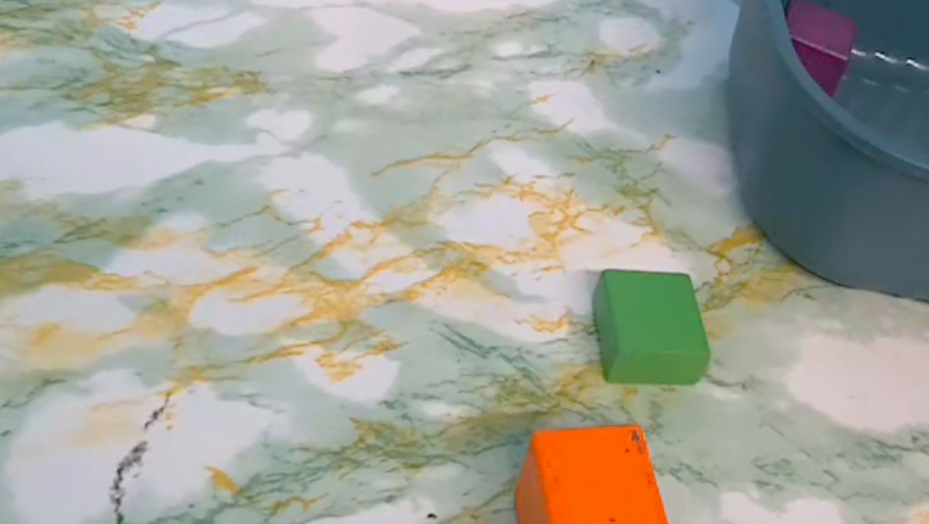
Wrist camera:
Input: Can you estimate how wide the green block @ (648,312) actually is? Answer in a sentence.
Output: The estimated width of the green block @ (648,312) is 3.3 cm.
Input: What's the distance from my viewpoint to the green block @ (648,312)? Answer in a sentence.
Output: From the look of it, the green block @ (648,312) is 29.2 cm from the camera.
